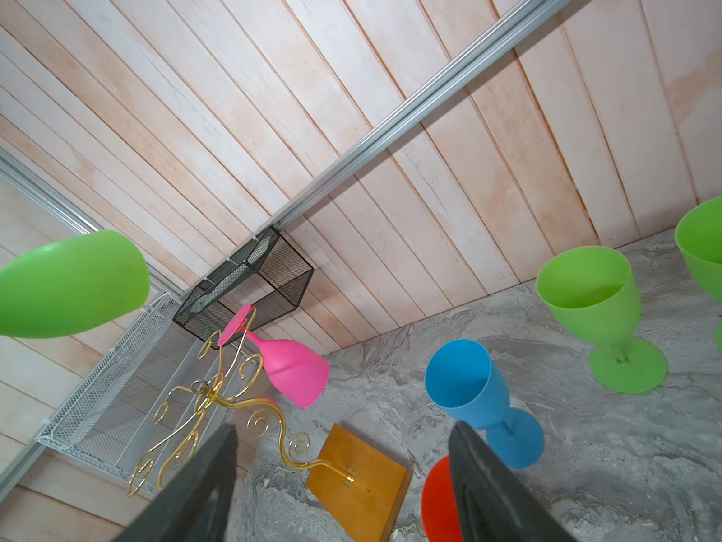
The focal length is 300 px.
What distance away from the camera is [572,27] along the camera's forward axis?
1.262 ft

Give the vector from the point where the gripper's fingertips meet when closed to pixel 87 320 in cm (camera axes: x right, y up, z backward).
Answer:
(-21.8, 1.1, -14.0)

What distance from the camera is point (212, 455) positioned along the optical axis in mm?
76

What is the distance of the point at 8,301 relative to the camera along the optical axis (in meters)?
0.204

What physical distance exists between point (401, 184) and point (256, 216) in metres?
0.325

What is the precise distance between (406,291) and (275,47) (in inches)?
19.78

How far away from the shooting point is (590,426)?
1.297 feet

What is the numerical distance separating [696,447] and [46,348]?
1065 millimetres

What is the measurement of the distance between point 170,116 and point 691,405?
0.855 m

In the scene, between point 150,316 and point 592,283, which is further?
point 150,316

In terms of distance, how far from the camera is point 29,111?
58.8 cm

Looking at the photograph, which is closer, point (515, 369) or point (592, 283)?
point (592, 283)

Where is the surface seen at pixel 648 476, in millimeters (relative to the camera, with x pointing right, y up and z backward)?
(299, -200, -339)

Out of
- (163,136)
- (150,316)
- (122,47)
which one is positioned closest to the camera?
(122,47)

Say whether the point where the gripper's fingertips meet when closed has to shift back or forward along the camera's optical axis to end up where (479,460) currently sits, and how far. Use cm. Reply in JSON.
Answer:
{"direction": "back", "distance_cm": 1.8}

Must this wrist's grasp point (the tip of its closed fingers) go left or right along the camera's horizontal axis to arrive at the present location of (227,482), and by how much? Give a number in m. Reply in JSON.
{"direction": "left", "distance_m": 0.030}

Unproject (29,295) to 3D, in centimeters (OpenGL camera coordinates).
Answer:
(-24.8, -1.7, -20.9)

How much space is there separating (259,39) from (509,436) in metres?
0.661

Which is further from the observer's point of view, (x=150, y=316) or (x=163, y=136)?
(x=150, y=316)

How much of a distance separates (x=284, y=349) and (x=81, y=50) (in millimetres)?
619

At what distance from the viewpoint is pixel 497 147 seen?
0.486 m

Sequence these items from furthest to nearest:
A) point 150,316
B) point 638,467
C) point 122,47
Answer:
point 150,316 > point 122,47 > point 638,467

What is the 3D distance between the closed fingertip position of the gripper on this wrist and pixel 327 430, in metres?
0.660

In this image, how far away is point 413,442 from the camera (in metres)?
0.533

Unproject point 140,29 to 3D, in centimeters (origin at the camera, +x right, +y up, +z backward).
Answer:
(-36.6, 37.6, -47.0)

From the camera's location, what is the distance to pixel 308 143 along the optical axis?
538mm

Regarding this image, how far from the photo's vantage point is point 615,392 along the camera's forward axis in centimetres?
40.2
